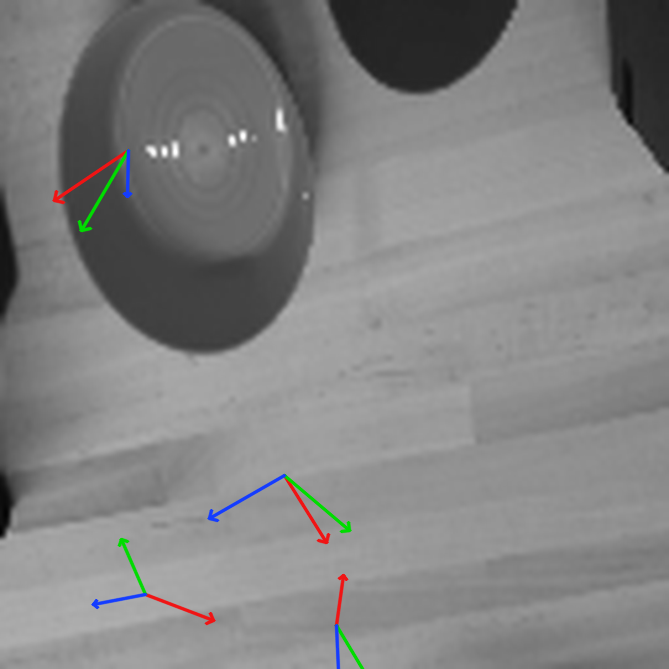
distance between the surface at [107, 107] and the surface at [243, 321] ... 10.8 cm.
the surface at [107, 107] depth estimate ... 33.8 cm.
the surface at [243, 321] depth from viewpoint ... 34.4 cm.
